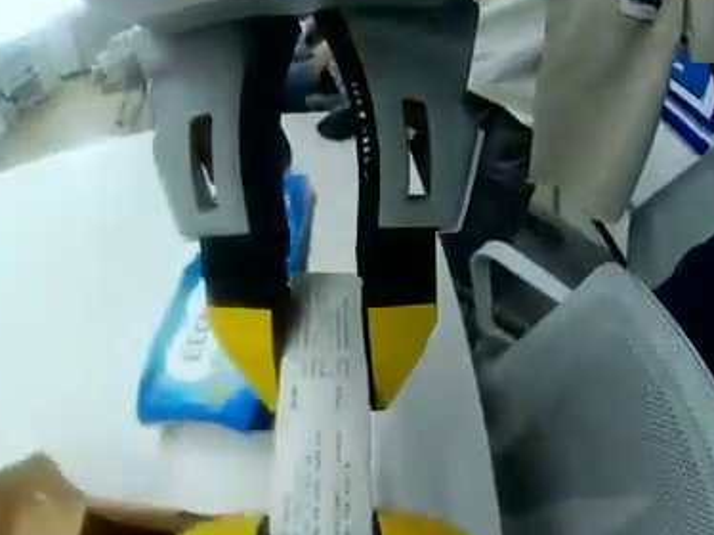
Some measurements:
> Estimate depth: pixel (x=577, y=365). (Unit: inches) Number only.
10.0
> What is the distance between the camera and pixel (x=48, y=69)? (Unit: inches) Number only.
120.7
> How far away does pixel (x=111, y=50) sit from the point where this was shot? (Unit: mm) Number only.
1760
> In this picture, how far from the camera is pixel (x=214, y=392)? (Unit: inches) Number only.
10.3
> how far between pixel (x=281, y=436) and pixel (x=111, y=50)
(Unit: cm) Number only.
252.0
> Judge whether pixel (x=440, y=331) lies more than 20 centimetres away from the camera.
Yes
